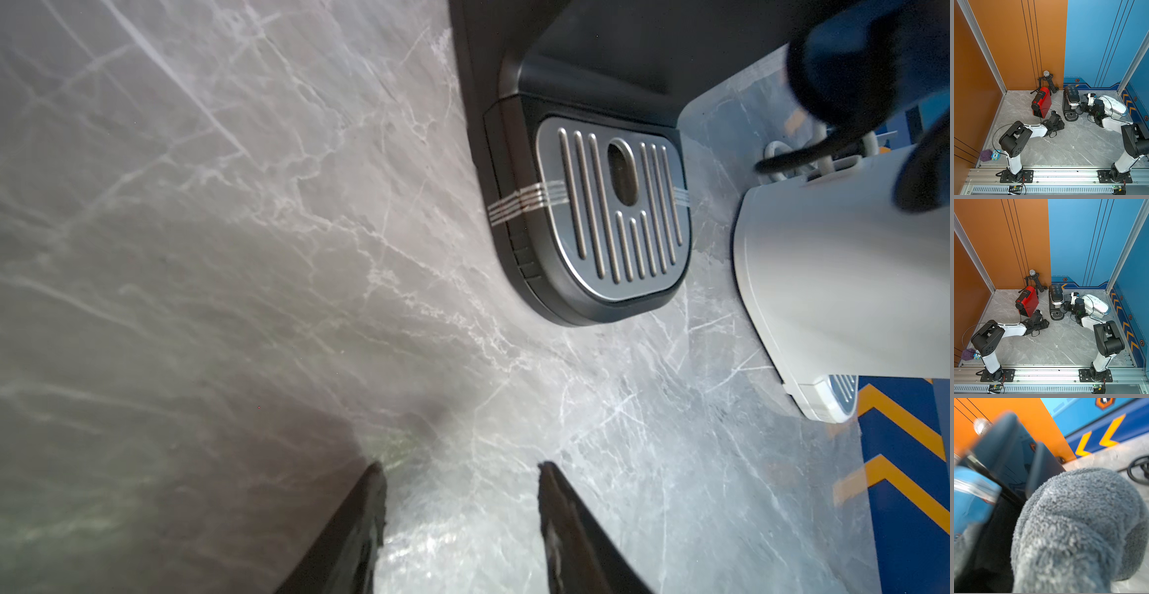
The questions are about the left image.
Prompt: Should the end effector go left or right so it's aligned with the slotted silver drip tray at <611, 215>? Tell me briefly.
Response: That's right.

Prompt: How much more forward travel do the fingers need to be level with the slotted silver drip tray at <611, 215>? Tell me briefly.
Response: It's 7.5 centimeters.

